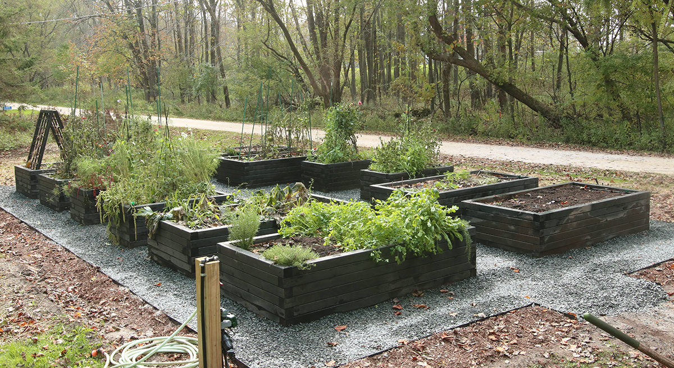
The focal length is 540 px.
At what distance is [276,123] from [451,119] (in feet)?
26.4

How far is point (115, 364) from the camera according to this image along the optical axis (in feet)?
10.4

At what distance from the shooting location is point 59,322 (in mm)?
3879

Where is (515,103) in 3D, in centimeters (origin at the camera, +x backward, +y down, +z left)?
(-1533, -230, -509)

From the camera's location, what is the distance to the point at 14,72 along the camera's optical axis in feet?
51.5

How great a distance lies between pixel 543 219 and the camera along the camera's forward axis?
5078 millimetres

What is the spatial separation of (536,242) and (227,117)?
63.3ft

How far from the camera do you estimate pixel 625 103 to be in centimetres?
1273

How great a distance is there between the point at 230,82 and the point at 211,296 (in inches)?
946

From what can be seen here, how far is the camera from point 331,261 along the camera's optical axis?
3.78 meters

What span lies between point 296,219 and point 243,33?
20.5 m

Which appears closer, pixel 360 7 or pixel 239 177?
pixel 239 177

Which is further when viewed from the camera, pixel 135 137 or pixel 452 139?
pixel 452 139

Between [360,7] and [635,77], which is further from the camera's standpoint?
[360,7]

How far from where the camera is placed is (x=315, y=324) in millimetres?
3693

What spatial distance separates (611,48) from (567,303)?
1147 cm

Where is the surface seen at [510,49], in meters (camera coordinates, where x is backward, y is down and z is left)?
(-15.15, -3.79, -4.88)

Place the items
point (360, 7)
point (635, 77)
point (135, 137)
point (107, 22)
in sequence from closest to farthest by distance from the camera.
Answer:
point (135, 137) < point (635, 77) < point (360, 7) < point (107, 22)

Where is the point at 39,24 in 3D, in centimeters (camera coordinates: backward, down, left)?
(-3734, -1105, 2064)

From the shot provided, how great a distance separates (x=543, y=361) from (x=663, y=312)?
132cm

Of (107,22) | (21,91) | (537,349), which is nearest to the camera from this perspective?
(537,349)

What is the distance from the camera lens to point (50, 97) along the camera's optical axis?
3231 centimetres

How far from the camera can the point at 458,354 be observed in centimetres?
326
